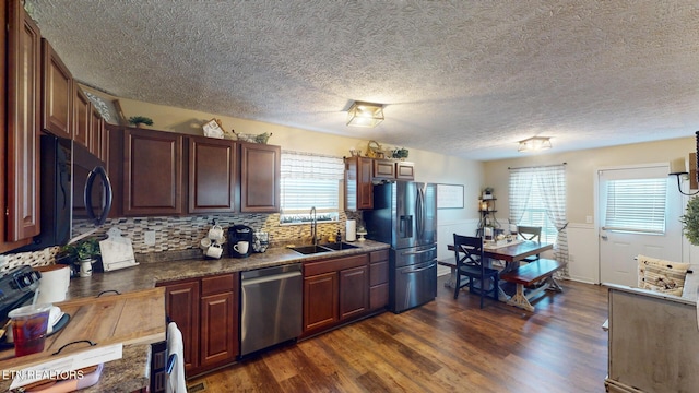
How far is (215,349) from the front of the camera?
7.19 ft

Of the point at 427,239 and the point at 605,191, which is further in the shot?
the point at 605,191

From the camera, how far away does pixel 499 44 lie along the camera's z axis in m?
1.50

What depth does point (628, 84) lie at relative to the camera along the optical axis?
2.02 m

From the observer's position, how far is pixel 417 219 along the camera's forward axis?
3586mm

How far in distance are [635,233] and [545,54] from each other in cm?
438

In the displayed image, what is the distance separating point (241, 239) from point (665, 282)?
151 inches

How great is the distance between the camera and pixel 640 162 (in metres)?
4.05

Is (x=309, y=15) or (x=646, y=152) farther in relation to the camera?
(x=646, y=152)

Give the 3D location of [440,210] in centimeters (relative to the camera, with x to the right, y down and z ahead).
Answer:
(179, 27, 509)

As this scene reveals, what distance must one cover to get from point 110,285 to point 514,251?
14.3ft

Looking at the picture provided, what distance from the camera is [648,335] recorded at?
1.69 meters

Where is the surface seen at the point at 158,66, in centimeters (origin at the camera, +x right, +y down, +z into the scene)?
(-131, -90, 179)

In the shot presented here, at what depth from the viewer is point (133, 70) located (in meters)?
1.84

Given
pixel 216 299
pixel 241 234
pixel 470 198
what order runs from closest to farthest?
1. pixel 216 299
2. pixel 241 234
3. pixel 470 198

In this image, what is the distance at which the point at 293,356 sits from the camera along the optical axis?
2.47m

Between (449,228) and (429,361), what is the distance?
10.5 ft

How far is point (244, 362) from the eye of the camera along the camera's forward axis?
7.75ft

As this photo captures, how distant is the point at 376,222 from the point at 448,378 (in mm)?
1955

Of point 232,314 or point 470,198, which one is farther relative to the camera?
point 470,198

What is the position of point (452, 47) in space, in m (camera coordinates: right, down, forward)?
(0.61, -0.88, 1.54)

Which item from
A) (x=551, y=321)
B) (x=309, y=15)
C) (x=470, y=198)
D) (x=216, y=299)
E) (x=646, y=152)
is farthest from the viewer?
(x=470, y=198)

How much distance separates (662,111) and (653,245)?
256 centimetres
